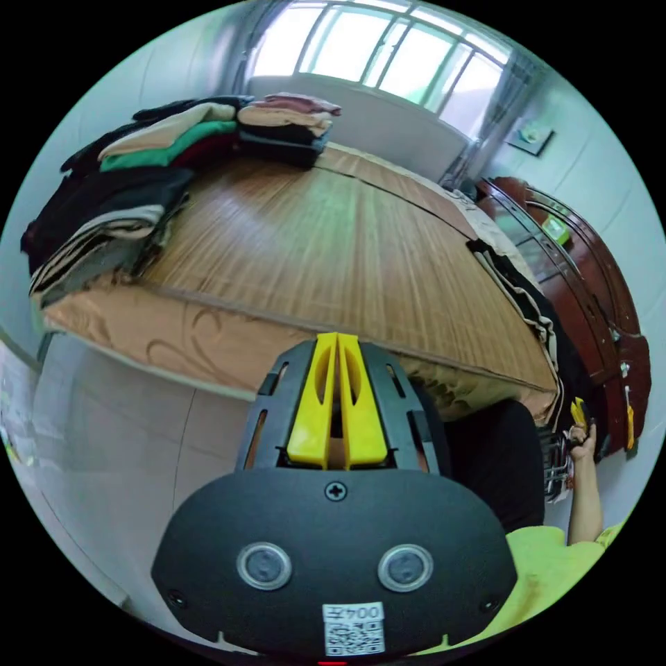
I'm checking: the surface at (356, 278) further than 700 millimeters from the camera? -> nope
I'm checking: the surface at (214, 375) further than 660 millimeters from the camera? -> nope
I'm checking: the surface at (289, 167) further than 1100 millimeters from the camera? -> nope
